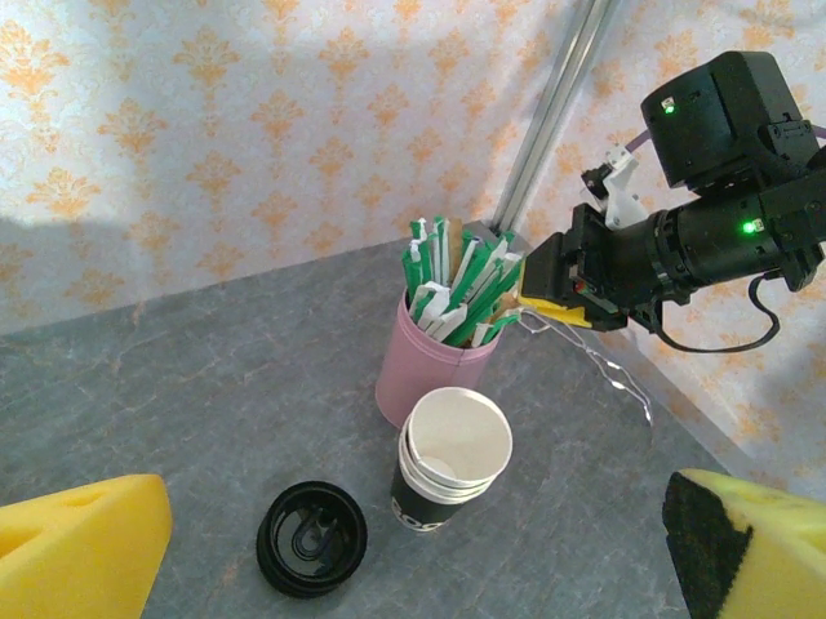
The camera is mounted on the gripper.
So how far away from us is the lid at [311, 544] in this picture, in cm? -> 43.8
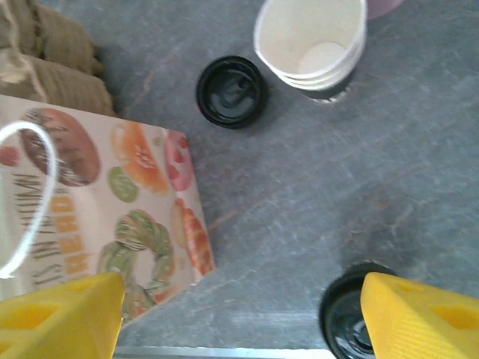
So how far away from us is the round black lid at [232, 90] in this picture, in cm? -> 38.5
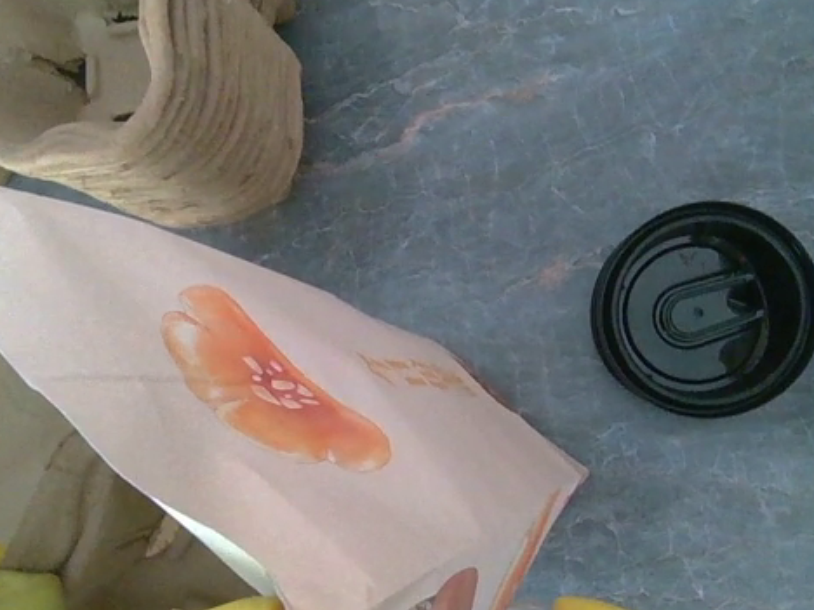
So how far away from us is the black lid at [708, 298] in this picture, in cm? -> 29.5
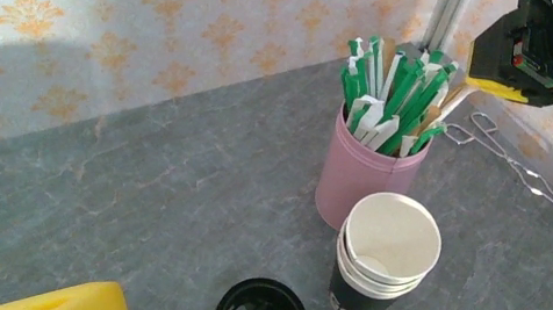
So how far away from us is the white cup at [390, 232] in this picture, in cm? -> 45.2
